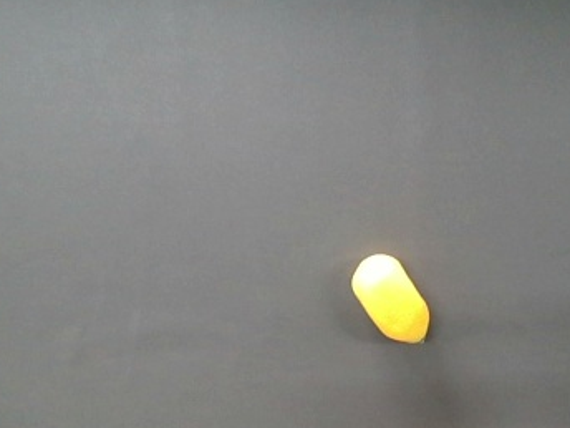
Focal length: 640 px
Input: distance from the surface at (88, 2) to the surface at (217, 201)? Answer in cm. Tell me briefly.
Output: Roughly 19.6 centimeters.
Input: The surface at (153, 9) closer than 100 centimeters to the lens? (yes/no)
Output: yes
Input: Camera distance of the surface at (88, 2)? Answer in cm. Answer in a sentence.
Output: The depth is 56.9 centimeters.
